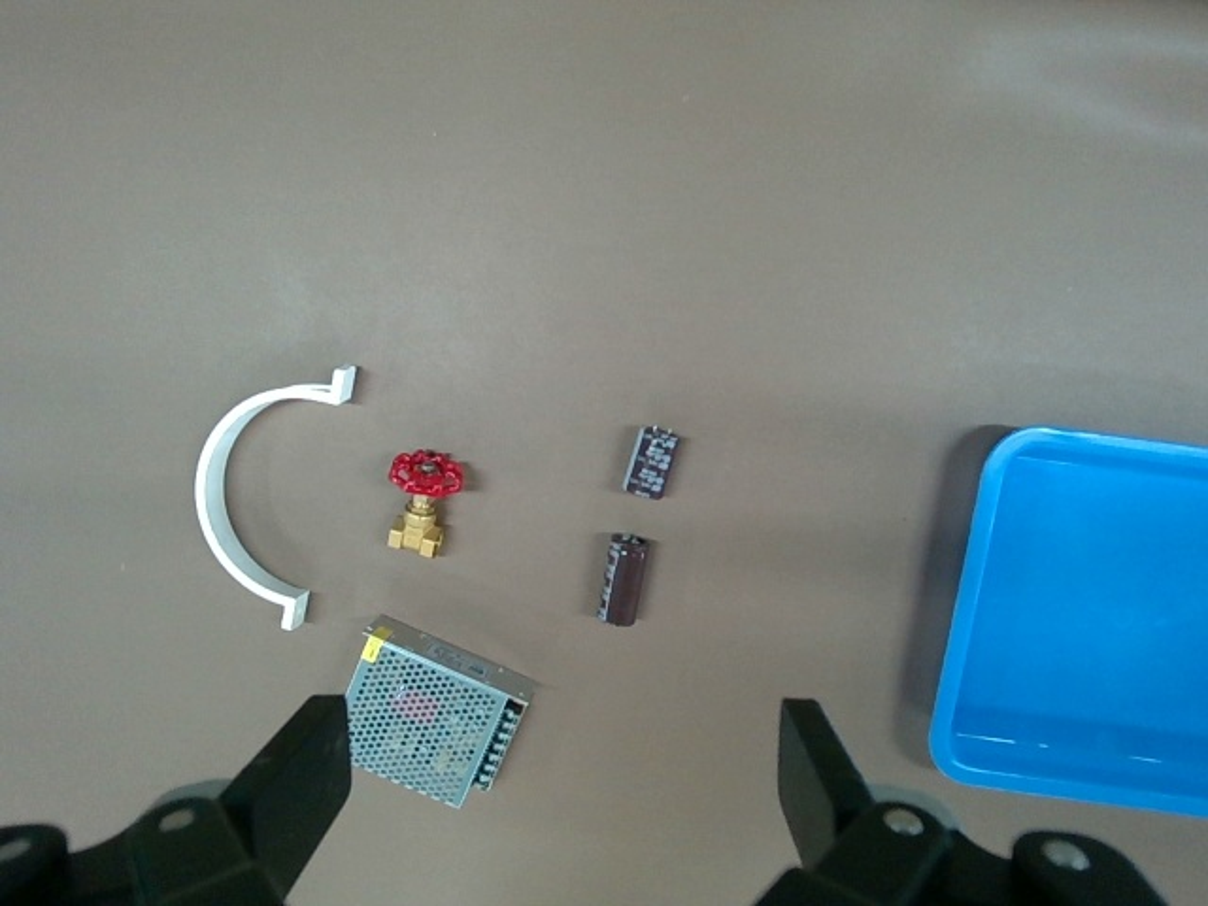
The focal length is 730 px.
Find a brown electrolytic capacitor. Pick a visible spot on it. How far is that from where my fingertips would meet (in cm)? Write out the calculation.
Where the fingertips would meet: pixel (564, 737), depth ≈ 16.4 cm
Brown electrolytic capacitor: pixel (627, 548), depth ≈ 51.6 cm
Forward = object depth - fingertip depth = 51.6 - 16.4 = 35.2 cm
Right of the fingertips ≈ 2.3 cm
Down from the fingertips ≈ -0.1 cm
Total distance = √(forward² + right² + down²) = √(35.2² + 2.3² + (-0.1)²) = 35.3 cm
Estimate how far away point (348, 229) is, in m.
0.520
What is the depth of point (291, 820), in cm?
12.4
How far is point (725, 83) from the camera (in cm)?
49.9
